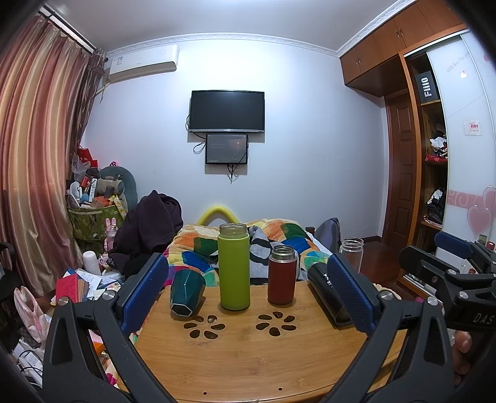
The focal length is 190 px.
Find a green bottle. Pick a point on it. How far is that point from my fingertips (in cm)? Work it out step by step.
Where the fingertips would meet: at (248, 249), depth ≈ 13.1 cm
Green bottle: at (233, 240), depth ≈ 34.0 cm
Forward = object depth − fingertip depth = 34.0 − 13.1 = 20.9 cm
Right of the fingertips ≈ -2.8 cm
Down from the fingertips ≈ 3.7 cm
Distance = √(forward² + right² + down²) = √(20.9² + (-2.8)² + 3.7²) = 21.4 cm
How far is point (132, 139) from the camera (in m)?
1.660
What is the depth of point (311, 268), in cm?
44.7
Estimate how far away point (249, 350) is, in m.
0.236
